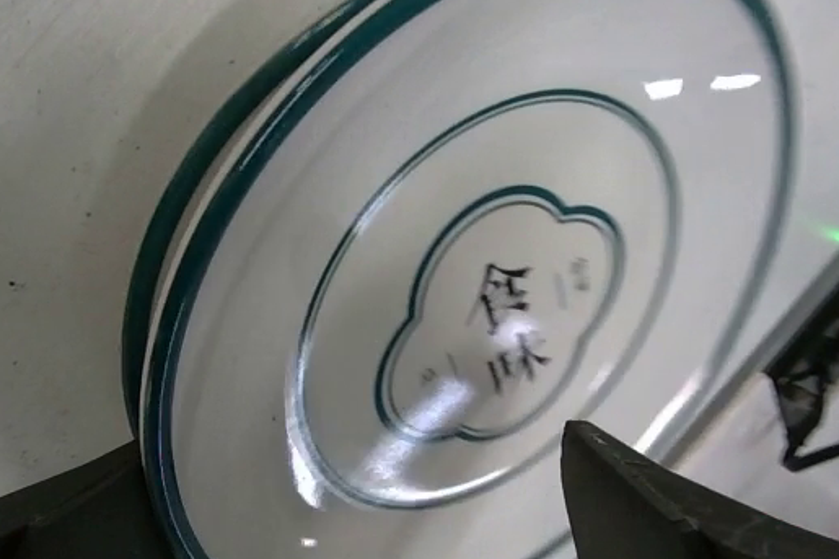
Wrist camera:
### Is the plate at (492,225) within a radius of 4 centimeters around the gripper fingertips? (Y/N)
N

